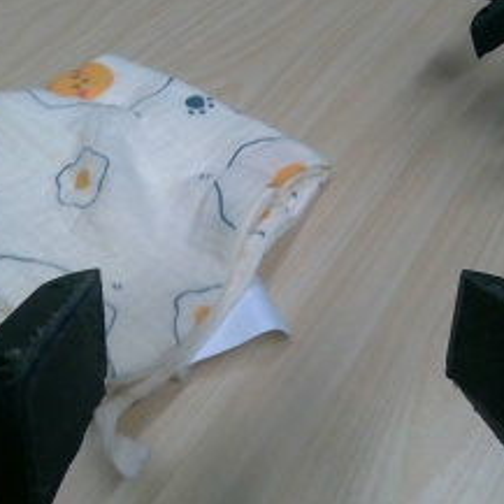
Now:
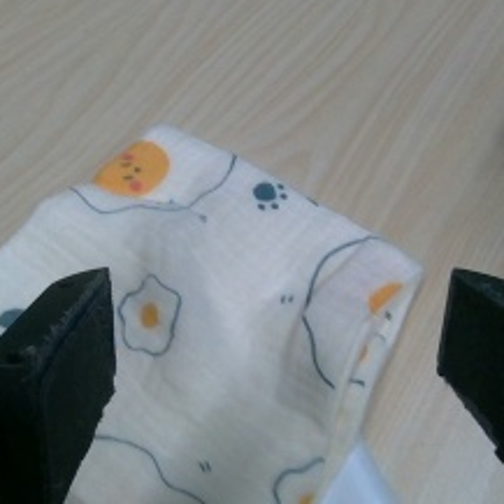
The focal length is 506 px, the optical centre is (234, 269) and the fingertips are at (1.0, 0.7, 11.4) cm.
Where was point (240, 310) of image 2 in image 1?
[164, 183]
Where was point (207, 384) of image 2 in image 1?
[127, 227]
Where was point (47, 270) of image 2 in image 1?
out of view
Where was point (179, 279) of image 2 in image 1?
[109, 148]
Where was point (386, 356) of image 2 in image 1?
[290, 224]
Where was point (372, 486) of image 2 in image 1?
[267, 314]
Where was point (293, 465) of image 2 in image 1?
[195, 287]
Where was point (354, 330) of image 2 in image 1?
[257, 190]
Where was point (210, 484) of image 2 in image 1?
[120, 297]
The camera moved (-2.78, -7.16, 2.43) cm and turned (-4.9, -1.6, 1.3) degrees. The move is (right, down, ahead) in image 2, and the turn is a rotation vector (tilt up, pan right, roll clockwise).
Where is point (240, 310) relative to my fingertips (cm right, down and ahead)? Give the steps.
In image 1: (164, 183)
Lens distortion: small
Without the rotation = (164, 183) rotated by (4.9, 1.6, -1.3) degrees = (175, 140)
Parallax in y = 140 - 310 = -170 px
Pixels from centre = 140 - 269 = -129 px
Depth = (focal length * move down - pixels from centre * move ahead) / parallax = (506 * (-7.16) - (-129) * 2.43) / (-170) = (-3622.96 - (-313.47)) / (-170) = -3309.49 / (-170) = 19.5 cm
Right of the camera = (x - centre x) * depth / focal length = (240 - 234) * 19.5 / 506 = 0.2 cm
Down from the camera = (y - centre y) * depth / focal length = (310 - 269) * 19.5 / 506 = 1.6 cm
From the fingertips = (right, down, depth) - fingertips = (0.2, 1.6, 19.5) - (1.0, 0.7, 11.4) = (-0.8, 0.9, 8.1) cm
Is that point where the fingertips would close? no
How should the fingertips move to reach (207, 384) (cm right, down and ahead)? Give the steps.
In image 1: (127, 227)
Lens distortion: small
Without the rotation = (127, 227) rotated by (4.9, 1.6, -1.3) degrees = (139, 186)
Parallax in y = 186 - 384 = -198 px
Pixels from centre = 186 - 269 = -83 px
Depth = (focal length * move down - pixels from centre * move ahead) / parallax = (506 * (-7.16) - (-83) * 2.43) / (-198) = (-3622.96 - (-201.69)) / (-198) = -3421.27 / (-198) = 17.3 cm
Right of the camera = (x - centre x) * depth / focal length = (207 - 234) * 17.3 / 506 = -0.9 cm
Down from the camera = (y - centre y) * depth / focal length = (384 - 269) * 17.3 / 506 = 3.9 cm
From the fingertips = (right, down, depth) - fingertips = (-0.9, 3.9, 17.3) - (1.0, 0.7, 11.4) = (-1.9, 3.2, 5.9) cm
Is that point where the fingertips would close? no
